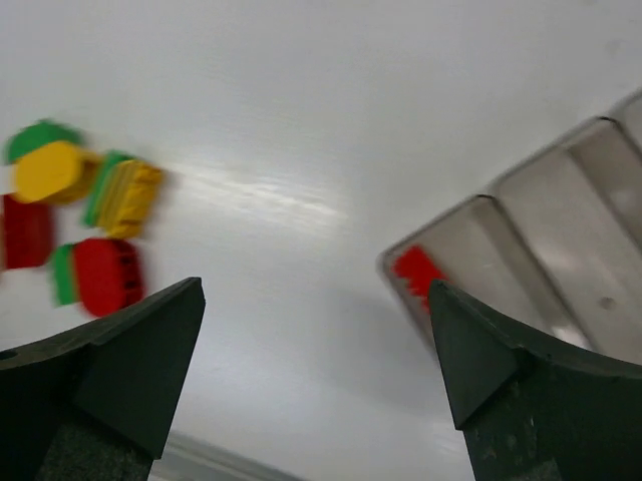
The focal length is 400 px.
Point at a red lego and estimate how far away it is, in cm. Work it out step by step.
Pixel: (27, 224)
Edge pixels: (28, 203), (28, 267)
Size in pixels = 267 - 203 = 64 px
Physical size ≈ 5.2 cm
Depth = focal length × physical size / size in pixels = 400 × 5.2 / 64 = 32.5 cm
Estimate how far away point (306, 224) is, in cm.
30.4
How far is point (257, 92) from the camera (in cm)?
31.1
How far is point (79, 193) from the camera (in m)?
0.32
